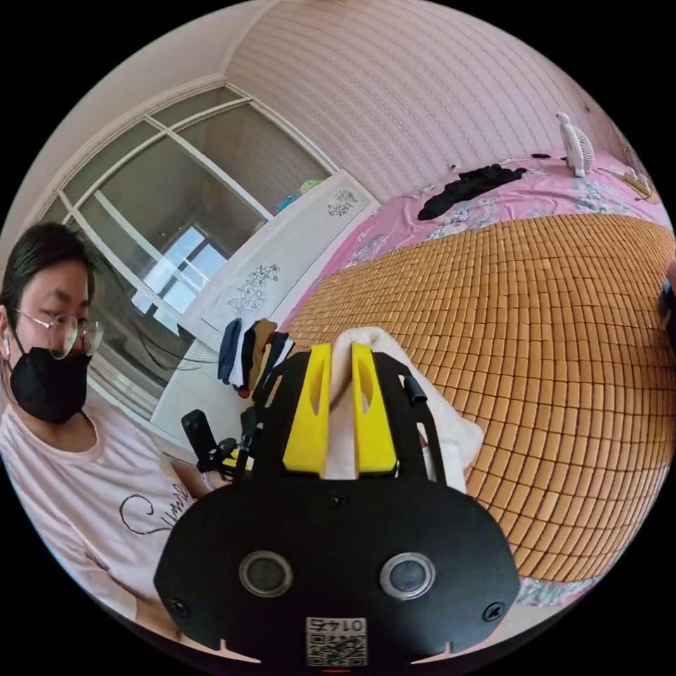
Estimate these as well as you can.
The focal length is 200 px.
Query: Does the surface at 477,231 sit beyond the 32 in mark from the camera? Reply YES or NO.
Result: NO
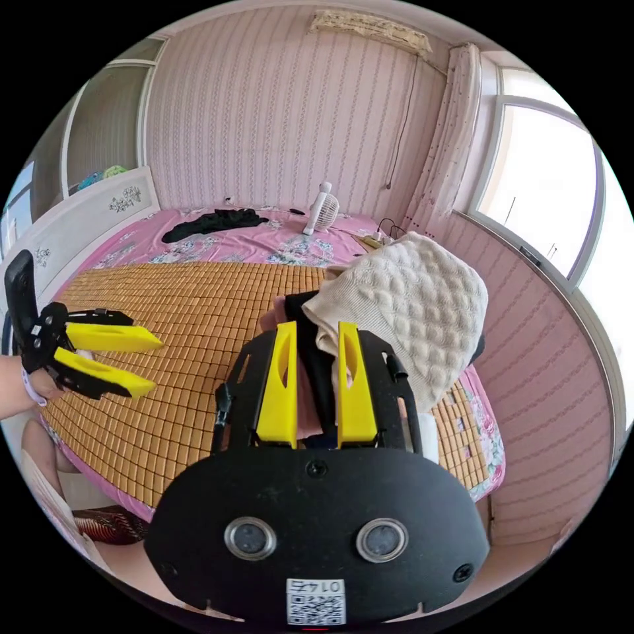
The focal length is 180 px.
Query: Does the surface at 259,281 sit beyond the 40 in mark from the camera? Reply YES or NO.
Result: NO
